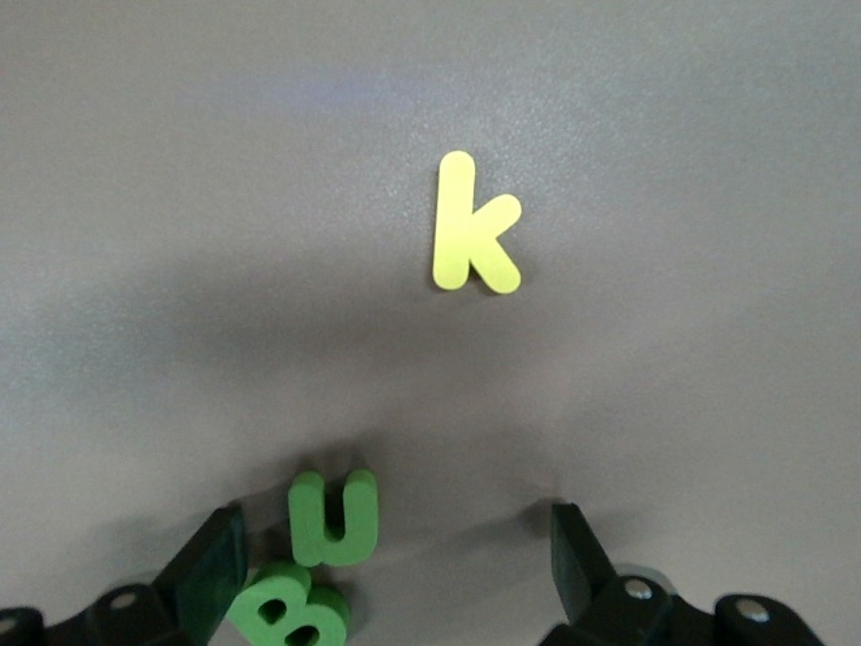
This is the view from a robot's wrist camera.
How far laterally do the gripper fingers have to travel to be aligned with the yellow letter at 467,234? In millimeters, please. right 19 mm
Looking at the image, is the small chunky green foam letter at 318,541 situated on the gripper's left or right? left
